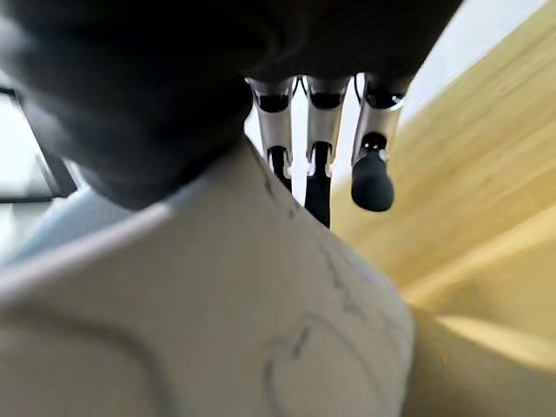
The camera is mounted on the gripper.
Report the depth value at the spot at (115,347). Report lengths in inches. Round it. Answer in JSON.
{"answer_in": 2}
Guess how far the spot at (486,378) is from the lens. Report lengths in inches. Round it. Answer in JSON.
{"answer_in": 3}
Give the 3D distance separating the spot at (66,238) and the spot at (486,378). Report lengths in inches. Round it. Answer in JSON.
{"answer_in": 5}
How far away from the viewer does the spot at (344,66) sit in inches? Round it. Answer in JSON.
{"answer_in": 3}
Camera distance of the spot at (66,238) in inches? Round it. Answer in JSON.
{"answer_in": 2}
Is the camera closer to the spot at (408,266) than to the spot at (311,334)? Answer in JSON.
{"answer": false}
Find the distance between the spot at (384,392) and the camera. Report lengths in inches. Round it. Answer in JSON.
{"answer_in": 3}
